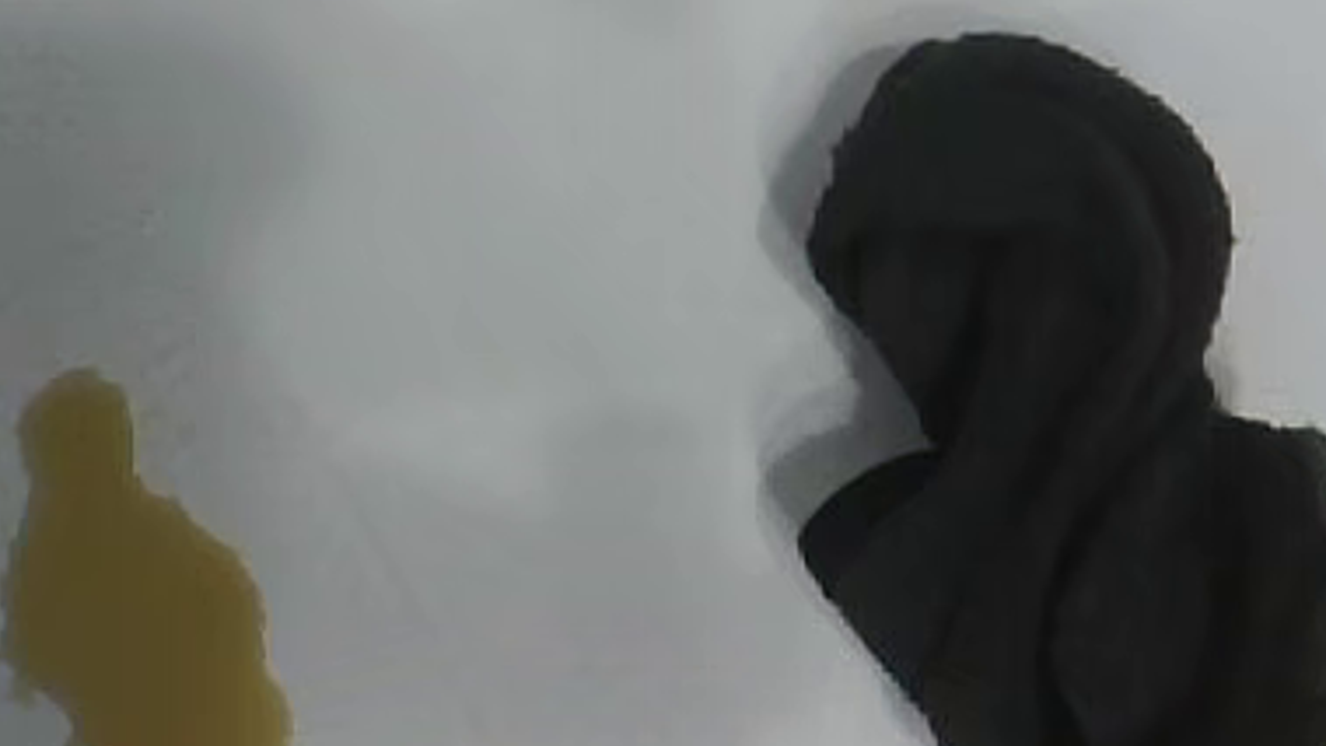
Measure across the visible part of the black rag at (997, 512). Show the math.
Physical span ≈ 5.8 cm
Edge pixels: (825, 585), (1231, 414)
Apparent span = √((1231 − 825)² + (585 − 414)²) = 441 px
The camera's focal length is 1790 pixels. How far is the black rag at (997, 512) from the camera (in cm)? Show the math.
Distance from the camera = focal length × physical span ÷ apparent span = 1790 × 5.8 ÷ 441 = 23.5 cm
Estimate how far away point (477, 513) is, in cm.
28.3
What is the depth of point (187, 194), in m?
0.295
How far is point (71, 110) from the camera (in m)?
0.300
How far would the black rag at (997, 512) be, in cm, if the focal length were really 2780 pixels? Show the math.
Distance from the camera = focal length × physical span ÷ apparent span = 2780 × 5.8 ÷ 441 = 36.6 cm
